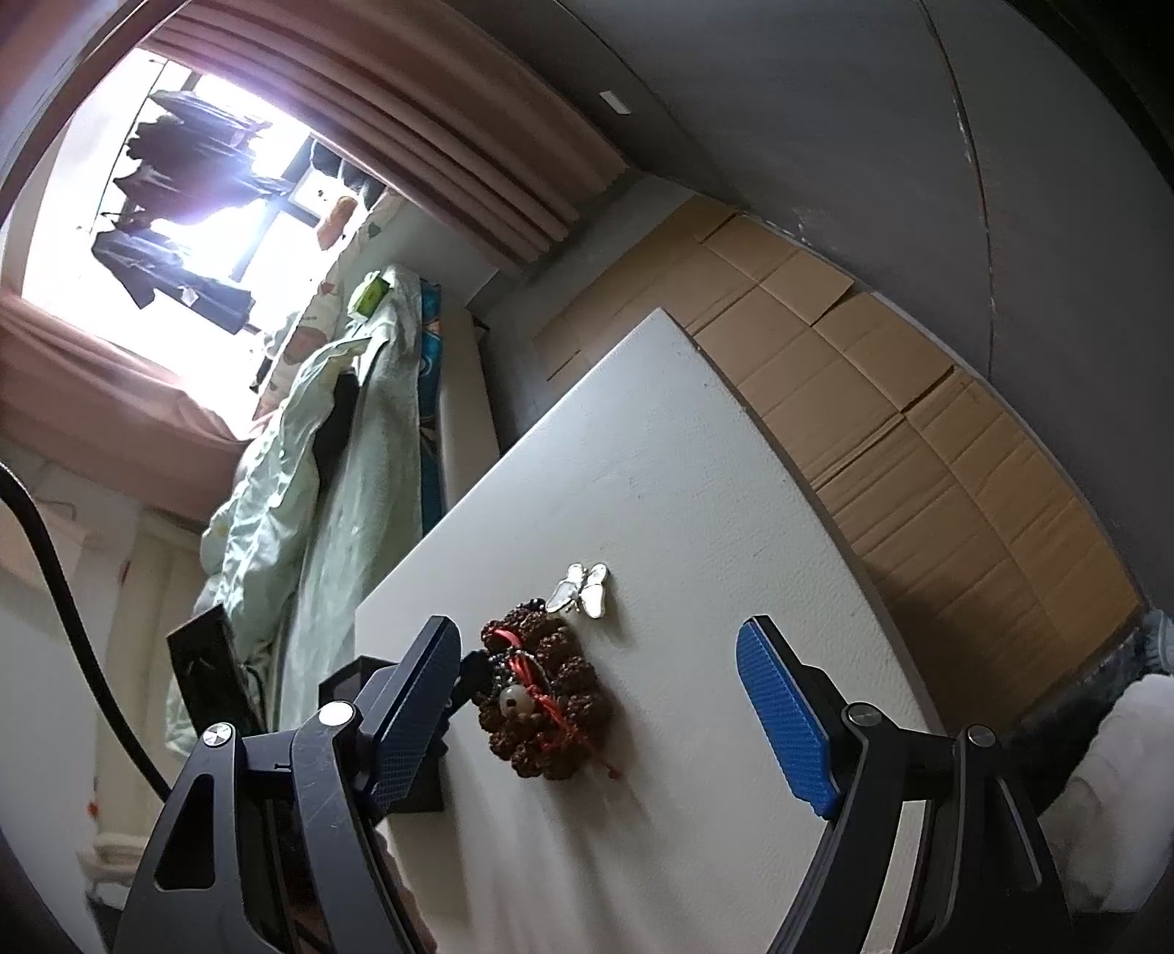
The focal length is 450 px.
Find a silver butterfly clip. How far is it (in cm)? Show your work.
Position in the image: (580, 591)
Endpoints: (575, 609), (582, 564)
Span in pixels = sqrt((582 - 575)^2 + (609 - 564)^2) = 46 px
Physical span ≈ 2.4 cm
Depth = focal length * physical span / span in pixels = 450 * 2.4 / 46 = 23.5 cm
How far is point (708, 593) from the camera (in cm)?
18.9
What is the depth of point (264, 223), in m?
1.600
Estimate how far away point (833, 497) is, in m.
0.572
